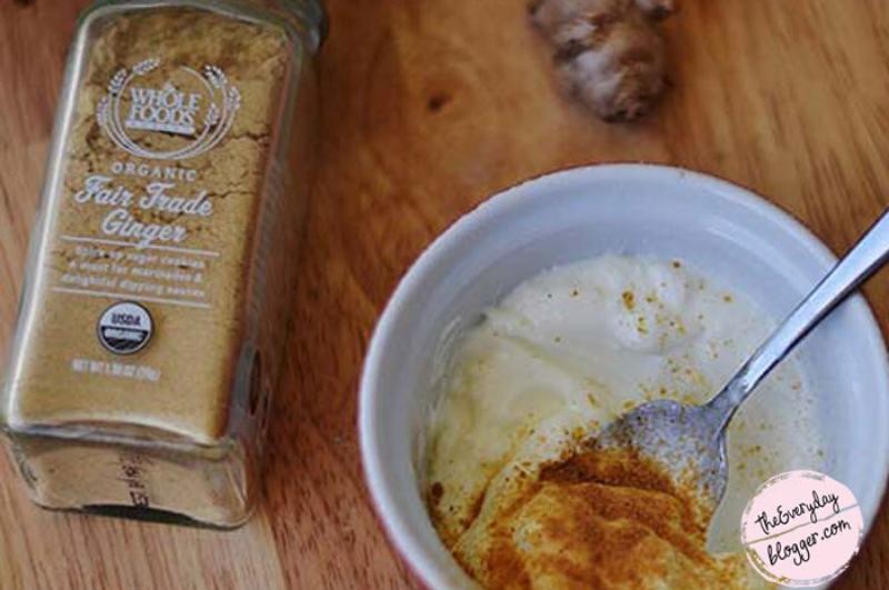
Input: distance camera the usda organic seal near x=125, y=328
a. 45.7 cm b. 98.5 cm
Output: a.
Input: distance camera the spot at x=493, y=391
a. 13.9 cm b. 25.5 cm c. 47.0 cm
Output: c.
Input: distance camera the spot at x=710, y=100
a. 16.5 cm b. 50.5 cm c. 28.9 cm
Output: b.
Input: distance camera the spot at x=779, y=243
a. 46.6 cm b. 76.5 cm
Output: a.
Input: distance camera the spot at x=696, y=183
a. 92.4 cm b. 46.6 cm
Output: b.
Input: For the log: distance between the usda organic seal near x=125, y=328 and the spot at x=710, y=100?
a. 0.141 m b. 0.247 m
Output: a.
